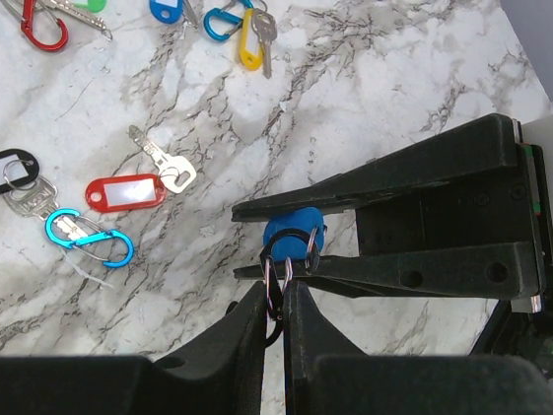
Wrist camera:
Question: If you cut the picture in two and binned the half with the red key tag at column 122, row 192, which half, right or left, did you bin?
[A] left
[B] right
Answer: [A]

Question: Suppose the silver key at column 172, row 167 moved straight down the image without any sideways drift. Would it end up in the left half of the frame?
[A] yes
[B] no
Answer: [A]

Question: If you ran np.fliplr on the photo, which side would the red key tag at column 122, row 192 appear on, right or left?
[A] left
[B] right
Answer: [B]

